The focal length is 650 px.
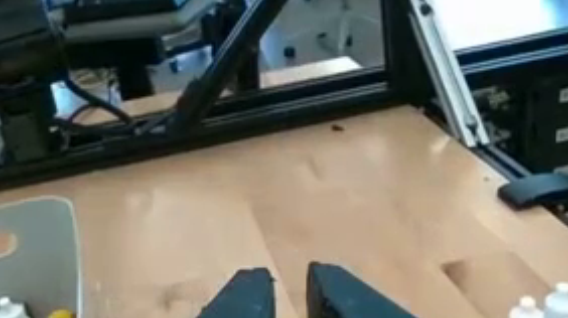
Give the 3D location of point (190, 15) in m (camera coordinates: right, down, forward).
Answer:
(-0.120, -0.183, 0.826)

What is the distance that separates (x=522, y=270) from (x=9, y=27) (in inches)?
16.82

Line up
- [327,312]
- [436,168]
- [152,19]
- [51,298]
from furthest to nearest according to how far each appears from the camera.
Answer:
[152,19]
[436,168]
[51,298]
[327,312]

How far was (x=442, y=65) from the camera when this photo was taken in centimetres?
56.9

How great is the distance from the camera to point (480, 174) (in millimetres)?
502

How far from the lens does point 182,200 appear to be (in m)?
0.52

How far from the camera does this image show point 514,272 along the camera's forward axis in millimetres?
393

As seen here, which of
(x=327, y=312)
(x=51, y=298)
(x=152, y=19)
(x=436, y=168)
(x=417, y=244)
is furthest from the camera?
(x=152, y=19)

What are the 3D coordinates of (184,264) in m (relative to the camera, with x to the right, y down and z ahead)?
(-0.068, 0.071, 0.434)

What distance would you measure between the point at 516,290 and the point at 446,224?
77mm

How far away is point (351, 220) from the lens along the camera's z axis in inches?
18.22

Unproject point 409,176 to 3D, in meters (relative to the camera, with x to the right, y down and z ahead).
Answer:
(0.095, 0.013, 0.511)

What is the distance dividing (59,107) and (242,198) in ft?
0.80

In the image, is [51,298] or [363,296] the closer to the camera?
[363,296]

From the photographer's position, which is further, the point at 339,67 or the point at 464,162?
the point at 339,67

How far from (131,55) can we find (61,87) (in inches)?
8.36

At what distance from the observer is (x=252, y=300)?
0.09m

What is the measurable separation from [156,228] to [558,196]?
0.28 metres

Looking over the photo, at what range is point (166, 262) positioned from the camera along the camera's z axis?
0.44 meters

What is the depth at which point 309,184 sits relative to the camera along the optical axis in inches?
20.43

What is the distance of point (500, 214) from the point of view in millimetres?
451

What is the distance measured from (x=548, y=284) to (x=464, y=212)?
3.55 inches
